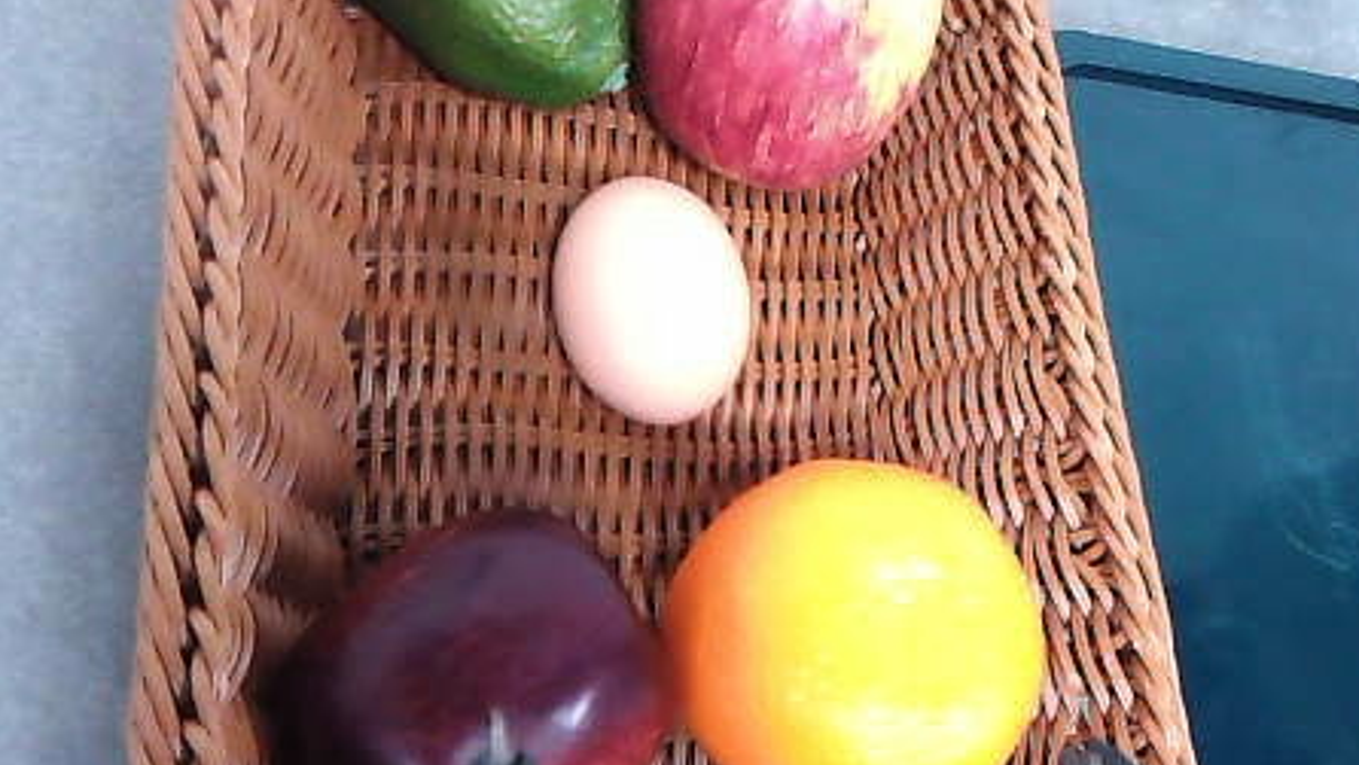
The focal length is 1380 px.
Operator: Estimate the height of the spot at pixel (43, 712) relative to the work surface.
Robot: 0 millimeters.
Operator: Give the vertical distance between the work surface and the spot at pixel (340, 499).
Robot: 16 millimeters.
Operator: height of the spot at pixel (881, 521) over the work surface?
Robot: 71 millimeters.
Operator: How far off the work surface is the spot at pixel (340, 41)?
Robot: 19 millimeters.
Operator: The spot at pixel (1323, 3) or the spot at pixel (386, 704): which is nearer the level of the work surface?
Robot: The spot at pixel (1323, 3).
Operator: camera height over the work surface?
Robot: 304 millimeters.
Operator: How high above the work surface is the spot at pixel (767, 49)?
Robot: 69 millimeters.
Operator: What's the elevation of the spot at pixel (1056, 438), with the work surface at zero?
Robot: 55 millimeters.
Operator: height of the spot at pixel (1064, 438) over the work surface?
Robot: 56 millimeters.
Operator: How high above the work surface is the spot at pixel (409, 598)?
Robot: 67 millimeters.
